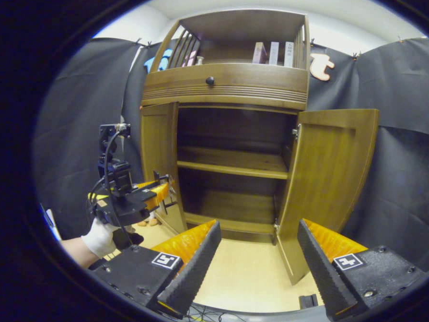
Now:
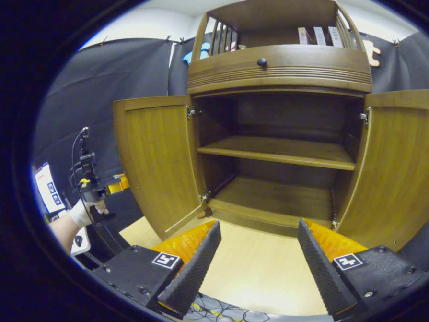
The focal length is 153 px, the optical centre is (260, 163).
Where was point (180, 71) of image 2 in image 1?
[139, 78]
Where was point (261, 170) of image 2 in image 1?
[208, 179]
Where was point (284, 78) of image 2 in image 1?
[227, 96]
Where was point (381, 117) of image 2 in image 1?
[308, 133]
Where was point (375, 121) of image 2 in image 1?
[303, 136]
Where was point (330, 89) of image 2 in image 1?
[267, 107]
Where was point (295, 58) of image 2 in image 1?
[241, 77]
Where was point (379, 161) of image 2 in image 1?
[305, 171]
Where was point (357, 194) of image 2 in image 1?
[290, 199]
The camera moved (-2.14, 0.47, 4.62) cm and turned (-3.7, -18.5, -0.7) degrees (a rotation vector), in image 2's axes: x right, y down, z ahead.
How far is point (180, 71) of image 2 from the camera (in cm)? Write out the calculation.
In image 1: (139, 78)
Lens distortion: too large to triangulate
Depth ~ 93.2 cm
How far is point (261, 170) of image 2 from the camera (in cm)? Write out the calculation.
In image 1: (208, 179)
Lens distortion: small
Corrected for the turn = (208, 179) rotated by (3.7, 18.5, 0.7) degrees = (259, 168)
Shift in x = 259 - 261 = -2 px, too small to triangulate
Depth ~ 69.3 cm
